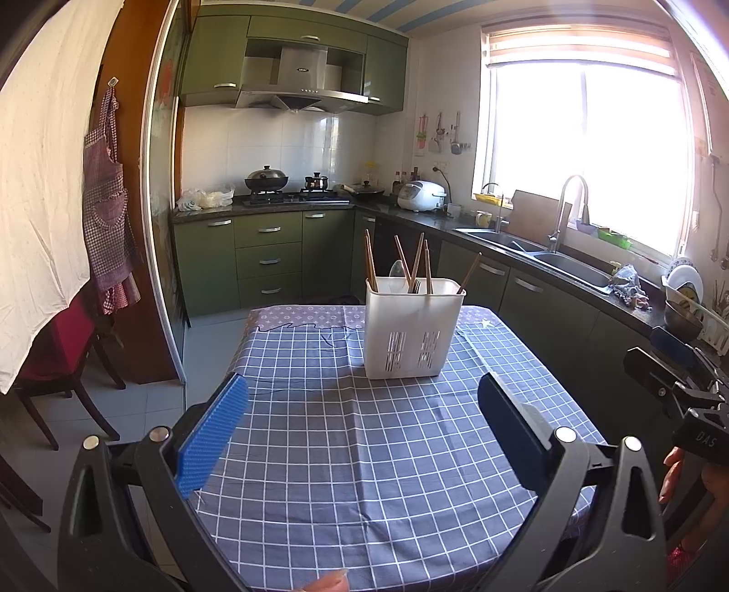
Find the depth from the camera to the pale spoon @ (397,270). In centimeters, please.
About 43.4 cm.

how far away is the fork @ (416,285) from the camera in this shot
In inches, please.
About 16.8 in.

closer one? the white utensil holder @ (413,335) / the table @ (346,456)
The table.

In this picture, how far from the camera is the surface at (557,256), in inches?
About 44.1 in.

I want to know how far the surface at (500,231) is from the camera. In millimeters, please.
About 1466 mm.

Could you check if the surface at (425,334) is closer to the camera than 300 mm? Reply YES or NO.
NO.

